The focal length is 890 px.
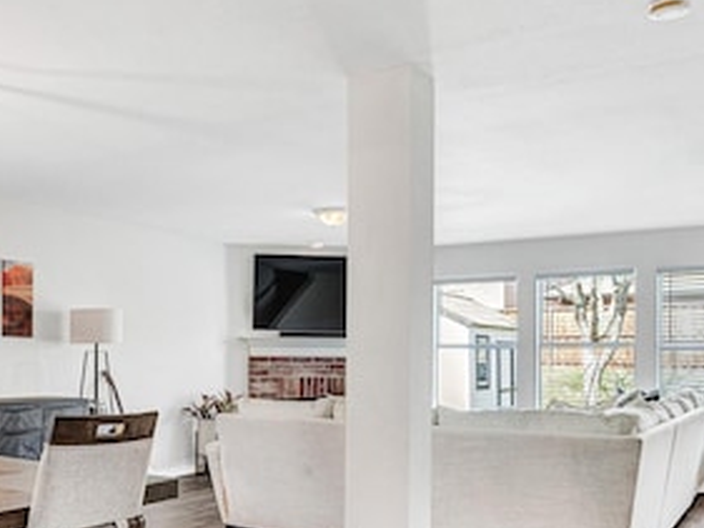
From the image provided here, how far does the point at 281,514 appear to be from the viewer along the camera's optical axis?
5.28 metres

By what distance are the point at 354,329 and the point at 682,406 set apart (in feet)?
10.9

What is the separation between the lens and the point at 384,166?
3832 mm

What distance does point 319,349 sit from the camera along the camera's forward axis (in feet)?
30.4

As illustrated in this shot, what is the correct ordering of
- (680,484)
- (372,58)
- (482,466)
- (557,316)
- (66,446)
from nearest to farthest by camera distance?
(66,446)
(372,58)
(482,466)
(680,484)
(557,316)

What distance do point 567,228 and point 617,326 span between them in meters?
1.07

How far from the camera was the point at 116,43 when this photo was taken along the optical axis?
3.48 metres

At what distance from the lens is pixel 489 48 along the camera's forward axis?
3763 millimetres

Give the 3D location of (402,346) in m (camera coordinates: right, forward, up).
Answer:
(0.19, 3.69, -0.34)

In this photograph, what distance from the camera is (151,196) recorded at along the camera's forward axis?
6.54 meters

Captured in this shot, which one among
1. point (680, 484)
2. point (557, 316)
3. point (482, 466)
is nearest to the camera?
point (482, 466)

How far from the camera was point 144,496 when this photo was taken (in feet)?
8.91

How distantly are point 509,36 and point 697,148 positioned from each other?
2305 millimetres

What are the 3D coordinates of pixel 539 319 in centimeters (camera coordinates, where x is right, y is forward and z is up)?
(175, 900, -55)

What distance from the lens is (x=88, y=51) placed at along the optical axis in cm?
353

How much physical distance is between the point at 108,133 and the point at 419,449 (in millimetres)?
2394

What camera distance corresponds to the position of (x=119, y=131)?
4.73 metres

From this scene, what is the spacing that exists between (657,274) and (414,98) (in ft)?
17.3

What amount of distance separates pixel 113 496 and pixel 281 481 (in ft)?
9.24

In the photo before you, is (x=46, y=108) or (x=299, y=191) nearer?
(x=46, y=108)

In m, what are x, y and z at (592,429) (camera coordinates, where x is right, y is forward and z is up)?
(1.15, 4.59, -0.82)

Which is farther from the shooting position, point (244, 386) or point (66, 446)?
point (244, 386)
